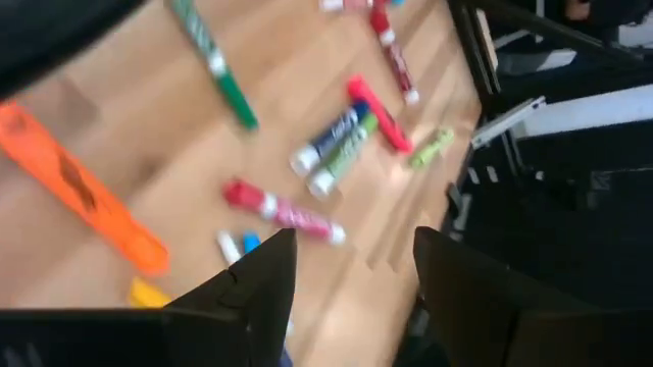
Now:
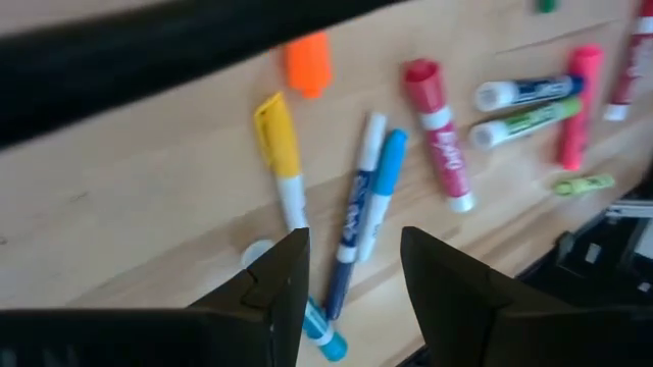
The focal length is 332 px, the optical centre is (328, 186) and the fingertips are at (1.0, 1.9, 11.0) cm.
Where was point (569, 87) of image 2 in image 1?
[355, 114]
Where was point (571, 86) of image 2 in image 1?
[356, 113]
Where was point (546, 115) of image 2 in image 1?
[354, 140]
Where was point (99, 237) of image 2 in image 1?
out of view
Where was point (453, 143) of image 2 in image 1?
[292, 212]
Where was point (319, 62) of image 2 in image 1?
[144, 247]
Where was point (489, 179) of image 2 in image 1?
[350, 203]
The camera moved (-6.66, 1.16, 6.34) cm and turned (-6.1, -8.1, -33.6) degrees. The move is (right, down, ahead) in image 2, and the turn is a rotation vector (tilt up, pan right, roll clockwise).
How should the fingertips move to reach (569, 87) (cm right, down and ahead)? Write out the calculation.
Same point in image 1: (355, 114)
Lens distortion: small
Without the rotation = (355, 114) rotated by (6.1, 8.1, 33.6) degrees = (450, 118)
Disparity in x = 450 − 569 = -119 px
Pixels from centre = 450 − 328 = 122 px
Depth = (focal length × move right − pixels from centre × move ahead) ÷ disparity = (332 × (-6.66) − 122 × 6.34) ÷ (-119) = (-2211.12 − 773.48) ÷ (-119) = -2984.6 ÷ (-119) = 25.1 cm
Right of the camera ≈ 18.5 cm
Down from the camera ≈ -7.6 cm
From the fingertips = (right, down, depth) − fingertips = (18.5, -7.6, 25.1) − (1.0, 1.9, 11.0) = (17.5, -9.5, 14.1) cm
Would closing now pinch that exact spot? no
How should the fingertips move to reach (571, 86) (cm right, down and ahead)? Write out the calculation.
Same point in image 1: (356, 113)
Lens distortion: small
Without the rotation = (356, 113) rotated by (6.1, 8.1, 33.6) degrees = (452, 118)
Disparity in x = 452 − 571 = -119 px
Pixels from centre = 452 − 328 = 124 px
Depth = (focal length × move right − pixels from centre × move ahead) ÷ disparity = (332 × (-6.66) − 124 × 6.34) ÷ (-119) = (-2211.12 − 786.16) ÷ (-119) = -2997.28 ÷ (-119) = 25.2 cm
Right of the camera ≈ 18.8 cm
Down from the camera ≈ -7.8 cm
From the fingertips = (right, down, depth) − fingertips = (18.8, -7.8, 25.2) − (1.0, 1.9, 11.0) = (17.8, -9.7, 14.2) cm
Would closing now pinch that exact spot? no
